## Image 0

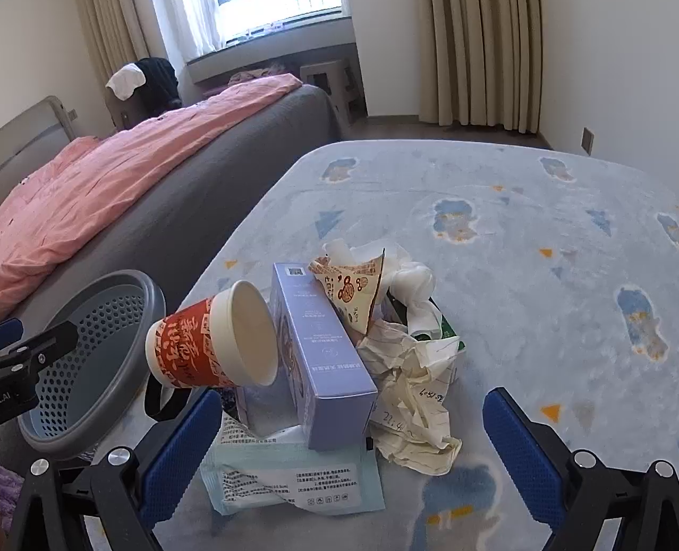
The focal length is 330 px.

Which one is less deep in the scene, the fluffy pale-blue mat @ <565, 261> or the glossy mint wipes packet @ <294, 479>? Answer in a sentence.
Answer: It's the glossy mint wipes packet.
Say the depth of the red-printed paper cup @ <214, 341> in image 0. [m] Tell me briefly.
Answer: Close to 0.180 metres.
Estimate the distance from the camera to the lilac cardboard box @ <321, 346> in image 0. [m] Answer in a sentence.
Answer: The camera is 0.175 metres from the lilac cardboard box @ <321, 346> in image 0.
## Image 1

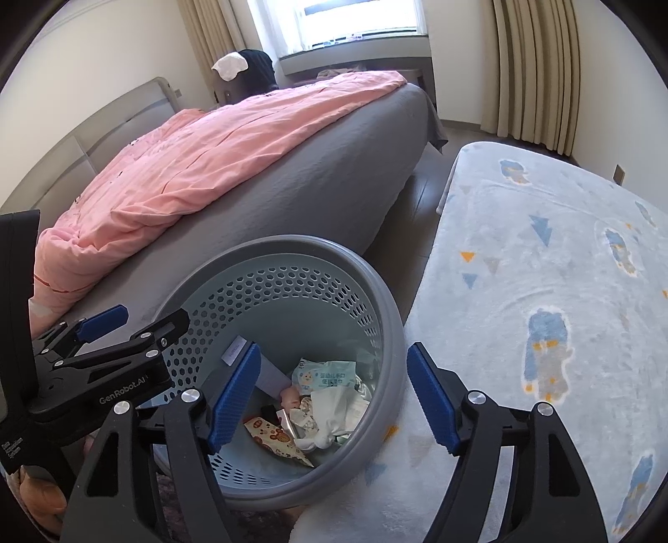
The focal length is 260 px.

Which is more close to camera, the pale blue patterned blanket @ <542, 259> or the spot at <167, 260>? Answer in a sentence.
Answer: The pale blue patterned blanket @ <542, 259> sits closer.
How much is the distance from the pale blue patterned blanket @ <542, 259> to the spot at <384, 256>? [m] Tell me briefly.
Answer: Approximately 0.703 metres.
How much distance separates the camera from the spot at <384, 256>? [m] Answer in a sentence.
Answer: Its depth is about 0.899 metres.
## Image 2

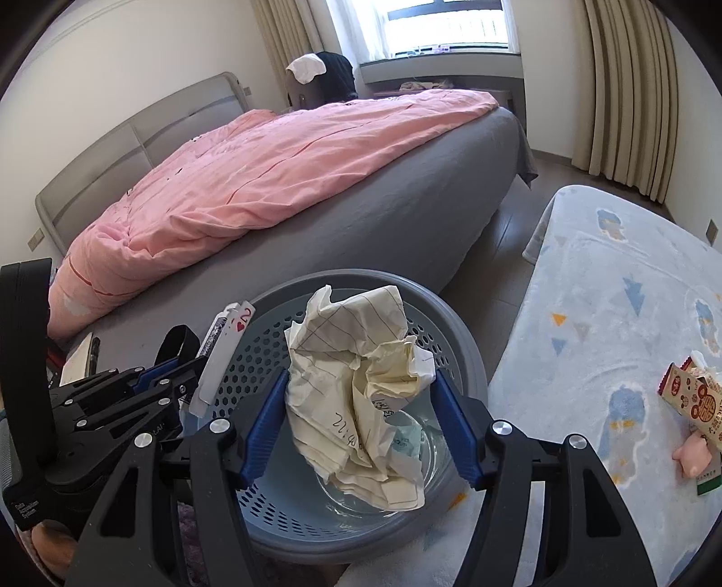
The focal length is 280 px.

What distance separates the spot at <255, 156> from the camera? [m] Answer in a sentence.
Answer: The depth is 0.444 metres.
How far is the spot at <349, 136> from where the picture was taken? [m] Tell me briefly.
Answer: Depth: 0.452 metres.
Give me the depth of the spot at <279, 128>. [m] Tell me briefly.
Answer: Around 0.833 metres.
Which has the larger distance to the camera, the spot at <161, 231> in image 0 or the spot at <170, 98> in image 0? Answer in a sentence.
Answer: The spot at <170, 98> in image 0 lies farther out.
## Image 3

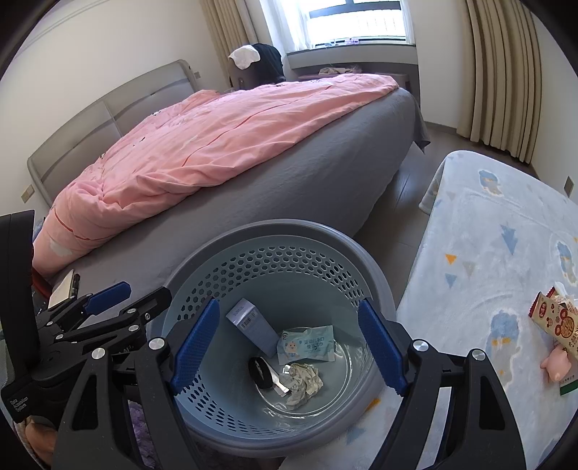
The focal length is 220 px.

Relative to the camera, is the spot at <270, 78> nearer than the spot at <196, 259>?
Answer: No.
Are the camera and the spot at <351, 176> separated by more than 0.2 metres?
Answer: Yes.
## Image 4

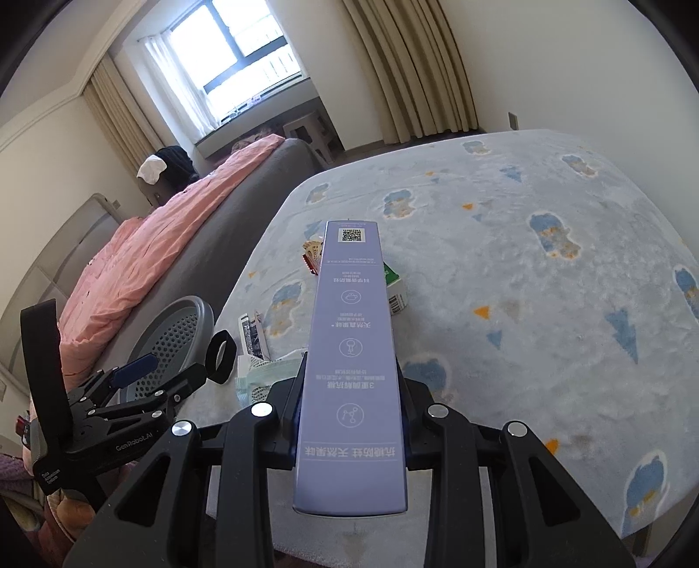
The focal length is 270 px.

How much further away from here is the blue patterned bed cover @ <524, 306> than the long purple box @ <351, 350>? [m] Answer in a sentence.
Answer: The blue patterned bed cover @ <524, 306> is farther by 0.106 metres.
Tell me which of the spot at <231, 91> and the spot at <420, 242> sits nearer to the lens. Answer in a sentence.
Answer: The spot at <420, 242> is nearer the lens.
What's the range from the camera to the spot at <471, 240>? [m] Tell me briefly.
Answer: Maybe 0.281 metres.
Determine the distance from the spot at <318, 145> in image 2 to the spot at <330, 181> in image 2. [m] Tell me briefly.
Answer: approx 0.139 metres
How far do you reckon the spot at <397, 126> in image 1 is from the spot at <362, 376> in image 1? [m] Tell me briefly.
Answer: Around 0.649 metres.
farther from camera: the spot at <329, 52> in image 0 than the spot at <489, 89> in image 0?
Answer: Yes.
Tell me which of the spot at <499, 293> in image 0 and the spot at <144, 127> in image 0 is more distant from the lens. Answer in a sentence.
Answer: My answer is the spot at <144, 127> in image 0.
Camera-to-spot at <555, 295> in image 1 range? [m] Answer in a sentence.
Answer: I'd say 0.173 metres.
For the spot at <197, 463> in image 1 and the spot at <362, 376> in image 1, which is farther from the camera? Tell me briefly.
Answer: Looks like the spot at <362, 376> in image 1.
